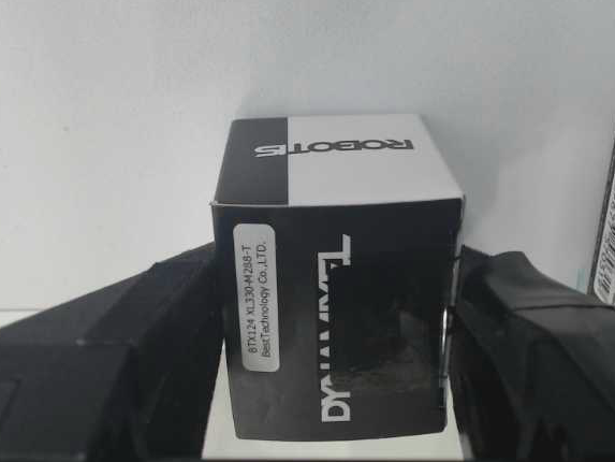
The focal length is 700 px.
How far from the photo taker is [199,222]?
194 mm

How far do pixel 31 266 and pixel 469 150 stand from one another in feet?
0.417

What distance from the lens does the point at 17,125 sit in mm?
181

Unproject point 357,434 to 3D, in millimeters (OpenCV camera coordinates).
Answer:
(11, 45, 155)

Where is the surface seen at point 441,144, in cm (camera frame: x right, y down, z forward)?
(3.5, -2.3, 18.3)

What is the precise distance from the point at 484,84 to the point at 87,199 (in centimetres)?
10.9

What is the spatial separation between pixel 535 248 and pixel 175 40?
11.2cm

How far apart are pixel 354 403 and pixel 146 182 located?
0.082m

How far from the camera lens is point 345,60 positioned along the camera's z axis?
0.173m

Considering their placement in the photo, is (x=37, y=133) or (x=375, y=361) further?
(x=37, y=133)

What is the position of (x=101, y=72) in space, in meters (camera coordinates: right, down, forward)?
(-0.051, -0.040, 0.175)

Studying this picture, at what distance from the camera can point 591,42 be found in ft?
0.561

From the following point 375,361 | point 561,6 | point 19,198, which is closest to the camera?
point 375,361

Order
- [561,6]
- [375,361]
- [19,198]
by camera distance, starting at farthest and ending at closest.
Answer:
[19,198] → [561,6] → [375,361]

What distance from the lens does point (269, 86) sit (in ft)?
0.579

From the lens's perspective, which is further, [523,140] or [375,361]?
[523,140]

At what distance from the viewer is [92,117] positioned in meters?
0.180

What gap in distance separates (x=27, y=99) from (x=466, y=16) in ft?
0.366

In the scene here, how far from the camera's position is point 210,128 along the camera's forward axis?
18.1cm

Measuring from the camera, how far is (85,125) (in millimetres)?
181

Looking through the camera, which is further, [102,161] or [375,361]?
[102,161]

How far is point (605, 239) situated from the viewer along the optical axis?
0.188 m
